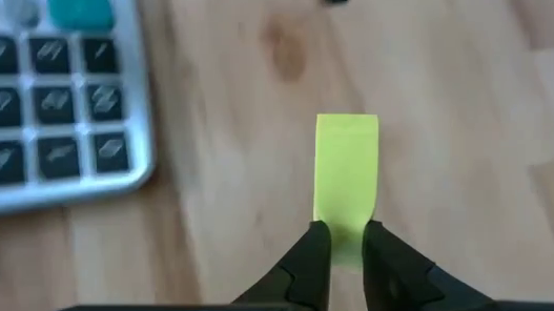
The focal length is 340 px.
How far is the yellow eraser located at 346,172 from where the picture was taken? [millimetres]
103 millimetres
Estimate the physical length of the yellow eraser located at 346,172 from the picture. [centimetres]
4.2 centimetres
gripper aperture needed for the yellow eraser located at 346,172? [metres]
0.019 metres
